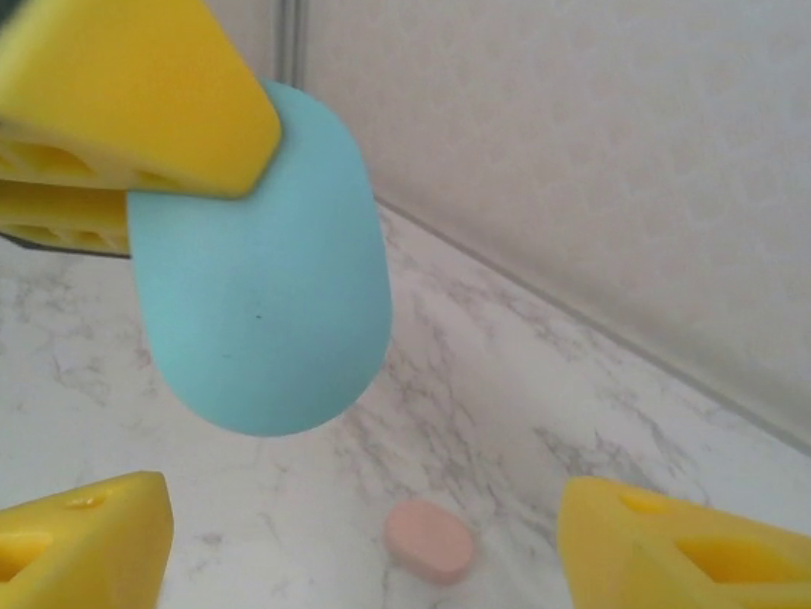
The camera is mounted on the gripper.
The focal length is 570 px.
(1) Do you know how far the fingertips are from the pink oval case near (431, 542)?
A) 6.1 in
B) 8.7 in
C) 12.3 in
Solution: C)
